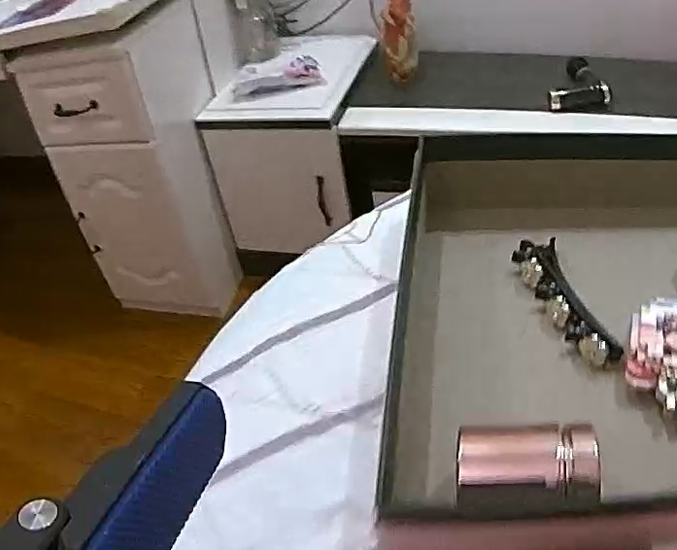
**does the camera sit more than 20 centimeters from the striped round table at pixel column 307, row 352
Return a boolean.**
True

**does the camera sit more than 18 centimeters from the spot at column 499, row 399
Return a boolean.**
True

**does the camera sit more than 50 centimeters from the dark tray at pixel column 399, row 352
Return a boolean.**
False

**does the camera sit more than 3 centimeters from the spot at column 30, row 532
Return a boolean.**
True

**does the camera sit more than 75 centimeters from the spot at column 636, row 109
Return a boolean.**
True

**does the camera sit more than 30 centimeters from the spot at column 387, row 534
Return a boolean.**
False

